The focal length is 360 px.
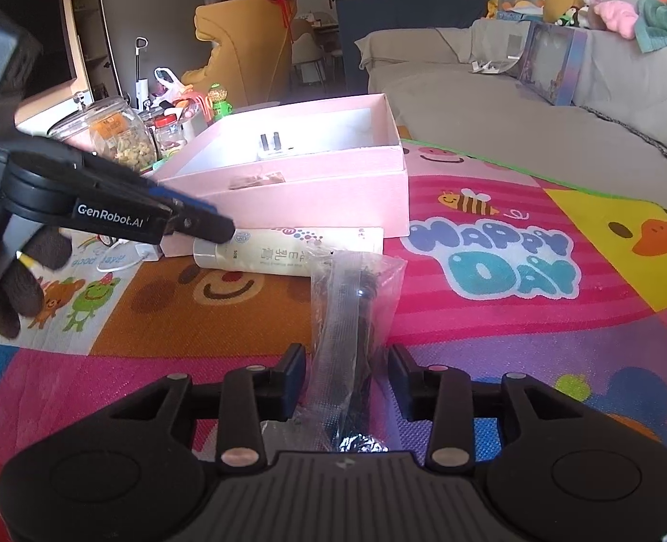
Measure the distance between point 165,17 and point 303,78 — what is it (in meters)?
1.820

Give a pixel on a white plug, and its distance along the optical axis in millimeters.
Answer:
(271, 146), 390 millimeters

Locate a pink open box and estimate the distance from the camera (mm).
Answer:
(322, 194), 234 mm

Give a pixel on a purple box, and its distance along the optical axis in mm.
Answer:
[551, 65], 881 mm

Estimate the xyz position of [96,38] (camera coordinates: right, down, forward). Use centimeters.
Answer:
(-202.0, -194.3, 202.6)

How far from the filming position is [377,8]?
172.8 centimetres

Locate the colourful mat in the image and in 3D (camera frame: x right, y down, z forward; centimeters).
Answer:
(508,271), at (11.5, 0.0, 21.5)

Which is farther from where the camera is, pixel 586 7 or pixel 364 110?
pixel 586 7

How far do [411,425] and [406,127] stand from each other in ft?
2.778

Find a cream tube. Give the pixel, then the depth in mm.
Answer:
(293,249), 231 mm

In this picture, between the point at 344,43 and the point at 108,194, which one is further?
the point at 344,43

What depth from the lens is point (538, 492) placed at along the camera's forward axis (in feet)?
0.137

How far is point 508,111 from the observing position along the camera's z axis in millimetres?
759

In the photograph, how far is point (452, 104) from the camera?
35.22 inches

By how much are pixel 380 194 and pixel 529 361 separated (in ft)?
0.458

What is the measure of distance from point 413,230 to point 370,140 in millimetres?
185

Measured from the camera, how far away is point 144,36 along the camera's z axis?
2669mm

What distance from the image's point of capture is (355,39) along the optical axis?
6.152ft

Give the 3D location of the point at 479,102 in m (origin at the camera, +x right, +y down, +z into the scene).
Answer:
(0.414, -0.483, 0.881)

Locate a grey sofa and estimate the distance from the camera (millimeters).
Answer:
[532, 108], 781 millimeters

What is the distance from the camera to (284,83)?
2.176 m

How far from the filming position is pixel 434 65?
4.866 feet

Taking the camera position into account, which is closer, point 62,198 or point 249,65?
point 62,198
